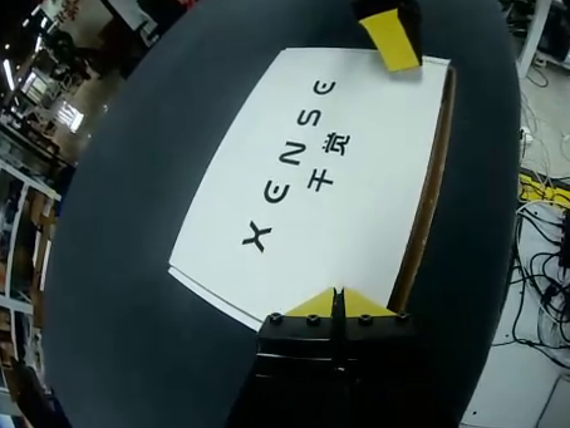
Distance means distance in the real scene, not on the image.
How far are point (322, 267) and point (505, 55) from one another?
0.27 meters

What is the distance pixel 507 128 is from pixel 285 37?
0.912ft

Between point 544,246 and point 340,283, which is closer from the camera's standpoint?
point 340,283

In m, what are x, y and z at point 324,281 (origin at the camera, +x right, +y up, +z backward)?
(0.018, -0.033, -0.124)

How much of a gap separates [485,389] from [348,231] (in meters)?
0.90

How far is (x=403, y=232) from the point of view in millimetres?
116

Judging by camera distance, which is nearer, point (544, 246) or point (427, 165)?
point (427, 165)

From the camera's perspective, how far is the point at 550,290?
1.594 ft

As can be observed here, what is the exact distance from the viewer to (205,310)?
205 millimetres

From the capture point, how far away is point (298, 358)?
0.07 m

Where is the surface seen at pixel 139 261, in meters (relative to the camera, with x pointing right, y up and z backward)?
(-0.162, -0.053, -0.258)

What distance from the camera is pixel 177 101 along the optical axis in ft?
1.08

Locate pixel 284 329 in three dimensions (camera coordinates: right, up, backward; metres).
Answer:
(-0.001, -0.038, -0.081)

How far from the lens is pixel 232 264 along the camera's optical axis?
0.492ft

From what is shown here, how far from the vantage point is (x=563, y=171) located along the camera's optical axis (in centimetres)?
61.0

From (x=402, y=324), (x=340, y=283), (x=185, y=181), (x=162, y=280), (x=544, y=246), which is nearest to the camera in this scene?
(x=402, y=324)

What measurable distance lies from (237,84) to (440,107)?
232mm

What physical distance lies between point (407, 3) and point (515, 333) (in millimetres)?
911

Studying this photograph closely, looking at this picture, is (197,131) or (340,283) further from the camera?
(197,131)

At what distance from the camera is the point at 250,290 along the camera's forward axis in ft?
0.46

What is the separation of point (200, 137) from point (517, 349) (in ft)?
3.21

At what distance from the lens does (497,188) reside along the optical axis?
13.7 centimetres

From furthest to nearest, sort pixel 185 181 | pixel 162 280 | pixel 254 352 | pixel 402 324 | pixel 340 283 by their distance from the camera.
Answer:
pixel 185 181, pixel 162 280, pixel 254 352, pixel 340 283, pixel 402 324
